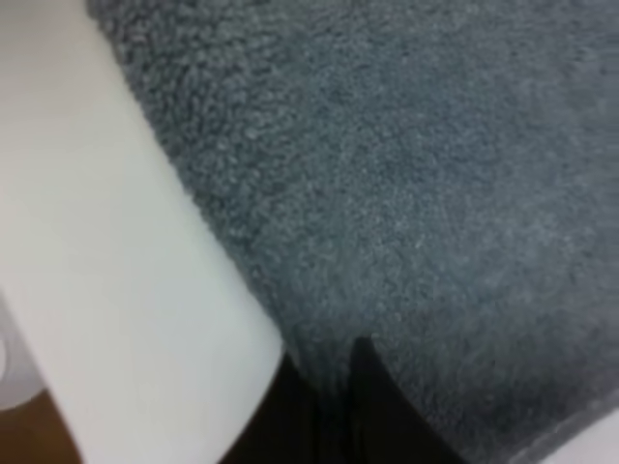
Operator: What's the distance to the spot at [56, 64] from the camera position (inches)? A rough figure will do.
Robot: 6
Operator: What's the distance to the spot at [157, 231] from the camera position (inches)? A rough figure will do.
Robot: 7
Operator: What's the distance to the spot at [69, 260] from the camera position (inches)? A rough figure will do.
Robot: 7
